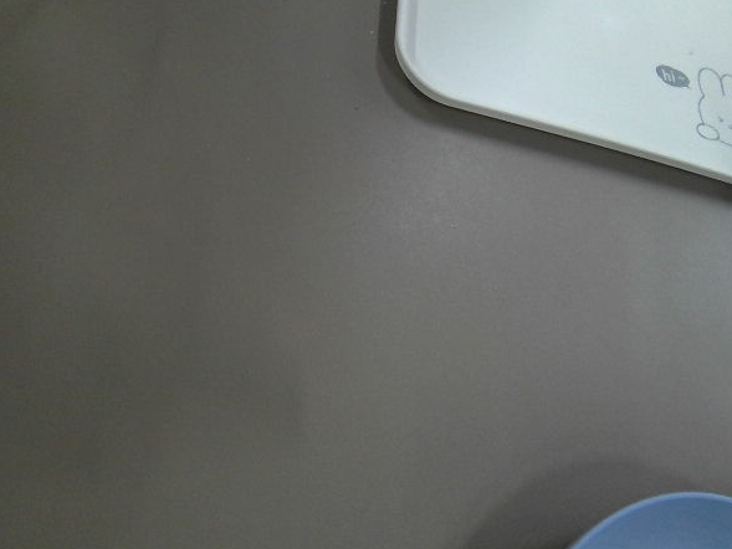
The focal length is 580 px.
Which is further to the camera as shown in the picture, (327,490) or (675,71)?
(675,71)

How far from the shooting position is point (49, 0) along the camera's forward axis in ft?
0.88

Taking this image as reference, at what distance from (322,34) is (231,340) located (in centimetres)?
17.3

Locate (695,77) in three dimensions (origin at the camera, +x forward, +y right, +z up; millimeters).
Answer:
(394, 227, 136)

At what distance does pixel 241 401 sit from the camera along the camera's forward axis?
238mm

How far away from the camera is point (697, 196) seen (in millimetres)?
364

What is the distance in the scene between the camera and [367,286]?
10.67 inches

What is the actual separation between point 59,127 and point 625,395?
0.984 ft

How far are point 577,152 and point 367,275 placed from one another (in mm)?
159

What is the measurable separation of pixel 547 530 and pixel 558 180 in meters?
0.18

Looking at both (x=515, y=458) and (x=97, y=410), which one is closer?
(x=97, y=410)

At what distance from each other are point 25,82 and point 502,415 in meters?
0.26

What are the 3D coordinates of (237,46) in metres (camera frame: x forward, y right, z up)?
(0.290, -0.064, 0.114)

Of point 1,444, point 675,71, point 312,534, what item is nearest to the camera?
point 1,444

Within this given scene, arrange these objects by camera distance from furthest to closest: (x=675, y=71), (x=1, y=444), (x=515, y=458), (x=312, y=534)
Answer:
(x=675, y=71) → (x=515, y=458) → (x=312, y=534) → (x=1, y=444)

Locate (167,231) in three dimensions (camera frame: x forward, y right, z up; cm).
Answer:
(25.0, -8.6, 1.9)

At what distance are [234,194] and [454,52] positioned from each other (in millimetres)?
155

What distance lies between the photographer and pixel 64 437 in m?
0.21

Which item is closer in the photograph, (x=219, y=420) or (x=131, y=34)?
(x=219, y=420)

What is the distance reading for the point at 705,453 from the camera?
0.30m

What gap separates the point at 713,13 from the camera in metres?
0.43

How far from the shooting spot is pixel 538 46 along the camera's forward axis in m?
0.35

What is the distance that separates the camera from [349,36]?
1.031 feet
